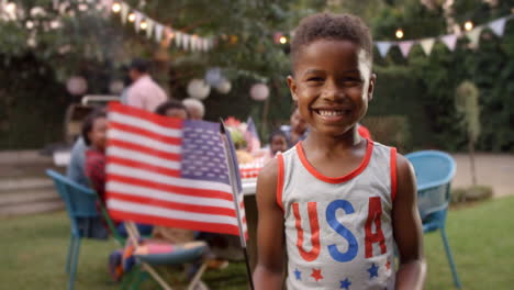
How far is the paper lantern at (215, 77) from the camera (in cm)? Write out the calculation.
Endpoints: (213, 67), (213, 86)
Physical size ≈ 29.1 cm
Size in the image = 86 - 67 = 19 px
Focal length ≈ 530 px
Depth = focal length × physical size / size in the image = 530 × 29.1 / 19 = 811.7 cm
